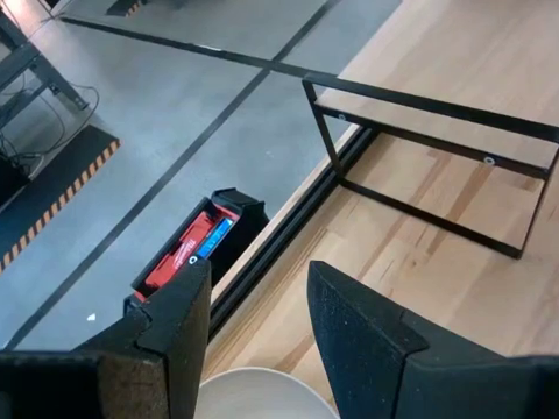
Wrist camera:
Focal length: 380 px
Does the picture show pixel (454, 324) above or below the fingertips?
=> Below.
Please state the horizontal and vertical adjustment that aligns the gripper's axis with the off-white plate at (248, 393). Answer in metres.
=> 0.009 m right, then 0.256 m down.
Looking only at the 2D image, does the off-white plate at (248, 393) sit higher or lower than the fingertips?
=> Lower.
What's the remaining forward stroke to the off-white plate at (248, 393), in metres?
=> 0.207 m forward.
